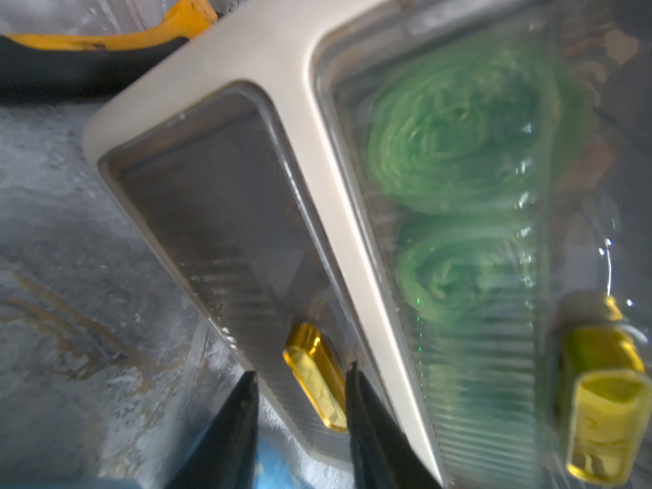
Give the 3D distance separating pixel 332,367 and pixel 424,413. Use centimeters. ~3.8 centimeters
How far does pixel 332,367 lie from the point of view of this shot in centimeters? ~9.8 centimeters
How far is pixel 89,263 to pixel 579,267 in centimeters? ~13.7 centimeters
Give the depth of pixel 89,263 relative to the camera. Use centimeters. ~8.6 centimeters
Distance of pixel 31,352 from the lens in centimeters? ~7.3 centimeters
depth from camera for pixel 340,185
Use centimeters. ~6.4 centimeters
